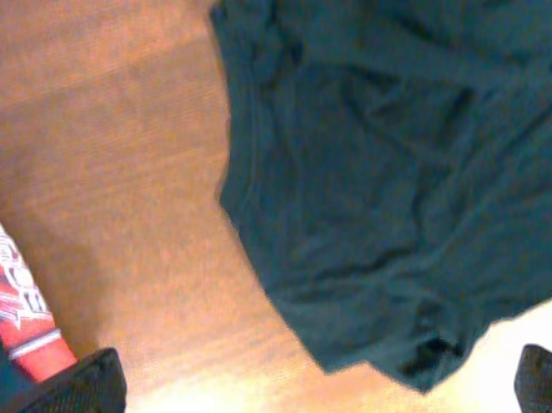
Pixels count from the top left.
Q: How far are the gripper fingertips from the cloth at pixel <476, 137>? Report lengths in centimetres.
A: 28.7 centimetres
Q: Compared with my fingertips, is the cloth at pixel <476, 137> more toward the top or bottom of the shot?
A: top
